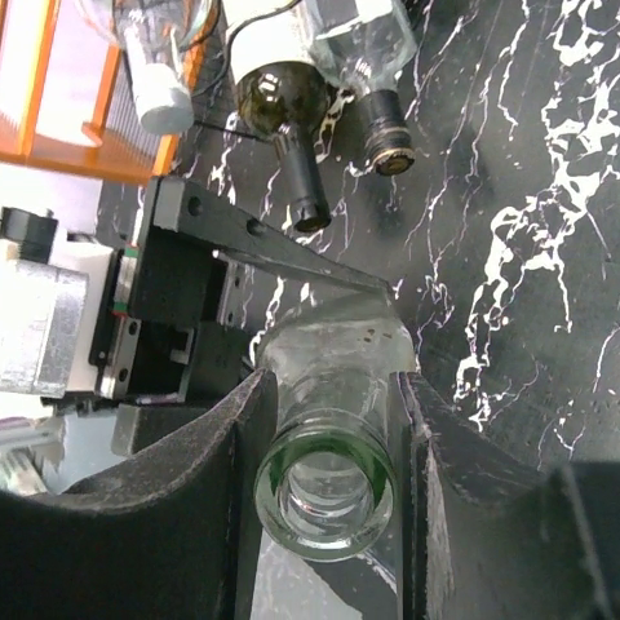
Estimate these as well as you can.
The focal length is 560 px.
To guide a person at the camera from the wine bottle at (282, 91) to the dark bottle cap at (389, 145), do I say go left or right?
Answer:
Right
To have a horizontal scan of the image reach the wine bottle at (282, 91) only after the dark bottle cap at (389, 145), should it begin at the right or left edge?
Answer:
Right
